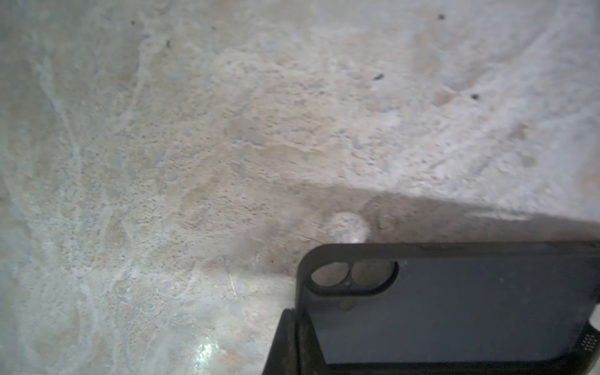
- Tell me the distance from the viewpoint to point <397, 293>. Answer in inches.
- Approximately 4.0 in.
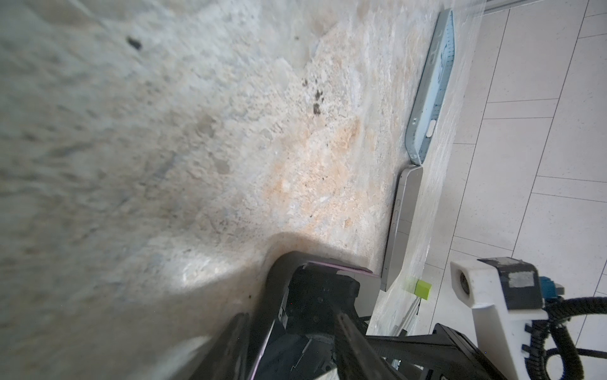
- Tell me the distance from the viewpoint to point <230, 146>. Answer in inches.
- Approximately 3.0 in.
